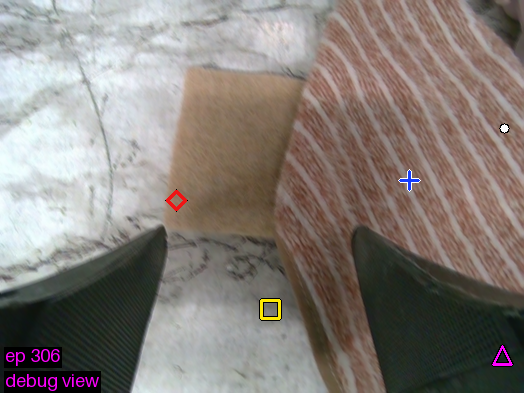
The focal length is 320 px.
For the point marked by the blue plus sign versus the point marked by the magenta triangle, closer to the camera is the point marked by the magenta triangle.
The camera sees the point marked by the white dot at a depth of 16.5 cm.
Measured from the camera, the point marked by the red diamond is 17.8 cm away.
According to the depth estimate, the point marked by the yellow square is 17.2 cm from the camera.
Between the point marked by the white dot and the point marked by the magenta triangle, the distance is 14.9 cm.
